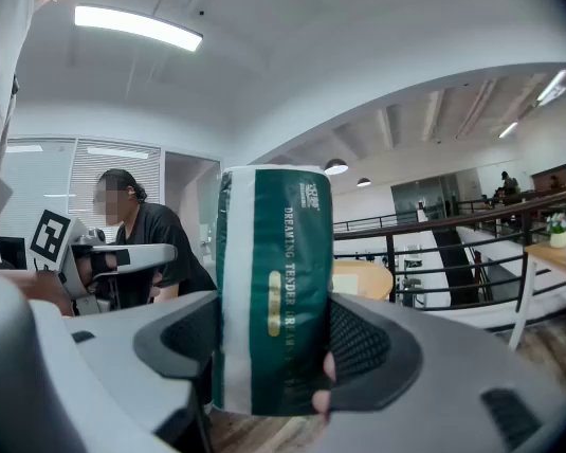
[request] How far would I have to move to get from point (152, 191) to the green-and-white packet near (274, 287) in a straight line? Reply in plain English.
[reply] Looks like 2.02 meters.
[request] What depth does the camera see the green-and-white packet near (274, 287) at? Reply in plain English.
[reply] It's 0.08 meters away.
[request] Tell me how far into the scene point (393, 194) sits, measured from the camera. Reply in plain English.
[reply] The camera is 5.07 meters from point (393, 194).
